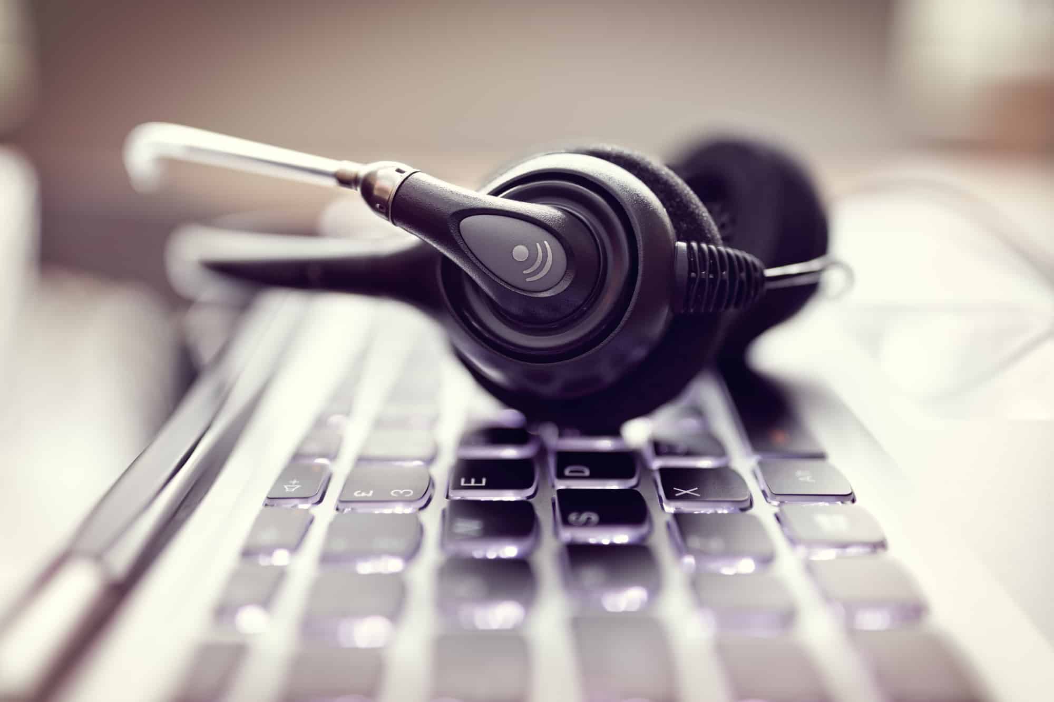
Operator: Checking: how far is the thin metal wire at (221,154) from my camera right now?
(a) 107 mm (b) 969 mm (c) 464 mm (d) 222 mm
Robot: (d)
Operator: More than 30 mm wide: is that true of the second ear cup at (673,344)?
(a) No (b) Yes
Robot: (b)
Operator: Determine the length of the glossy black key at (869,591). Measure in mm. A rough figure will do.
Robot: 20 mm.
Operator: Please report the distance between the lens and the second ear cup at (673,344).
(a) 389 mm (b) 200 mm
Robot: (b)
